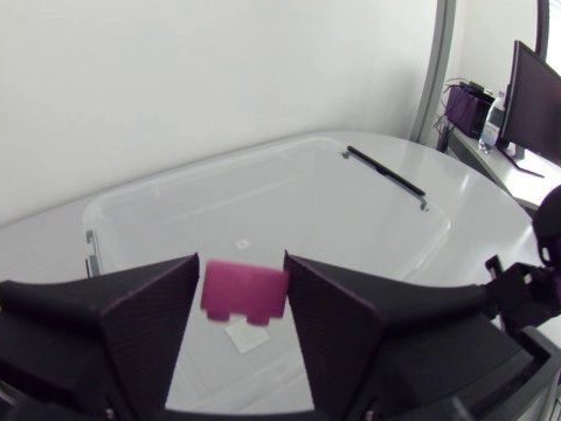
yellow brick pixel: can't see any yellow brick
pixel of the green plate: not in frame
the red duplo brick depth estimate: 96 millimeters
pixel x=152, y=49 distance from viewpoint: 376 millimeters
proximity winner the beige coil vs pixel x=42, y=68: not found
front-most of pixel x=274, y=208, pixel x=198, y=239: pixel x=198, y=239
